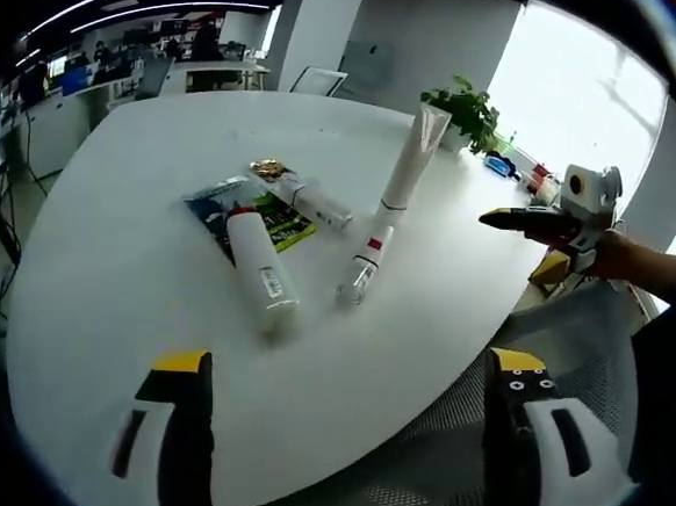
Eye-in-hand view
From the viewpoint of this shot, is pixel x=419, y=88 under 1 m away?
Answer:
no
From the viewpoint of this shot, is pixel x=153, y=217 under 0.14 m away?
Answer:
no
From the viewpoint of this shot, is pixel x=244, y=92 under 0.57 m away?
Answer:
no
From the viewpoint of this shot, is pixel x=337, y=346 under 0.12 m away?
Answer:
no
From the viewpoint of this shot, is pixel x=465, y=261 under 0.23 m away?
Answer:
no
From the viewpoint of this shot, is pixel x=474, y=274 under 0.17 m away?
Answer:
no
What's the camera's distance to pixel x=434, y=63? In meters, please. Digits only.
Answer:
2.000
